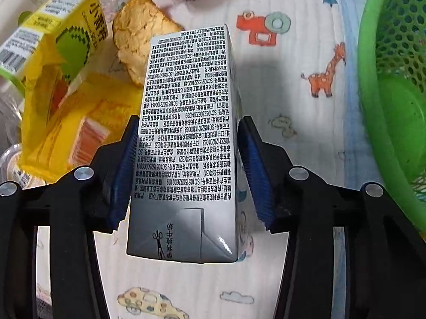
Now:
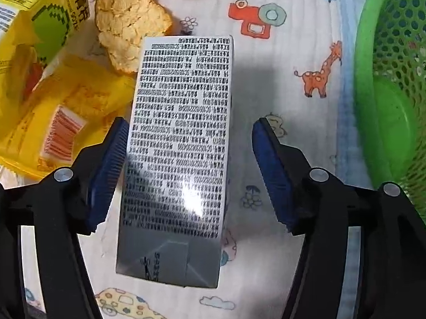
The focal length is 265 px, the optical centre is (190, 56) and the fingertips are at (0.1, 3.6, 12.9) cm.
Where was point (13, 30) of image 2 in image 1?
[39, 51]
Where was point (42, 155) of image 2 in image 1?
[70, 162]
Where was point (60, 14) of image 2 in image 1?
[81, 35]
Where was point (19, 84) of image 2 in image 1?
[47, 100]
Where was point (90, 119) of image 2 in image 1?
[113, 129]
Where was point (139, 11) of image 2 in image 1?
[154, 28]
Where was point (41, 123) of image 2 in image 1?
[68, 134]
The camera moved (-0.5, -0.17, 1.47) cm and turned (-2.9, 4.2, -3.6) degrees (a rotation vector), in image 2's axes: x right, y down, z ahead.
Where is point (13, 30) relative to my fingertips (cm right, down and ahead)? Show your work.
Same point in image 1: (39, 51)
Lens distortion: too large to triangulate
Depth by eye ≈ 12.3 cm
Right of the camera ≈ -9.8 cm
Down from the camera ≈ -1.4 cm
From the fingertips = (right, down, depth) - fingertips = (-9.8, -1.4, 12.3) - (0.1, 3.6, 12.9) = (-9.9, -5.0, -0.6) cm
Is that point where the fingertips would close? no
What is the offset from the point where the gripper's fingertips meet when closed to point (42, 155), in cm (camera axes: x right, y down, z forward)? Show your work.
Same point in image 1: (70, 162)
Lens distortion: too large to triangulate
Depth by eye ≈ 11.9 cm
Right of the camera ≈ -8.0 cm
Down from the camera ≈ 5.3 cm
From the fingertips = (right, down, depth) - fingertips = (-8.0, 5.3, 11.9) - (0.1, 3.6, 12.9) = (-8.1, 1.7, -1.0) cm
Is that point where the fingertips would close? no
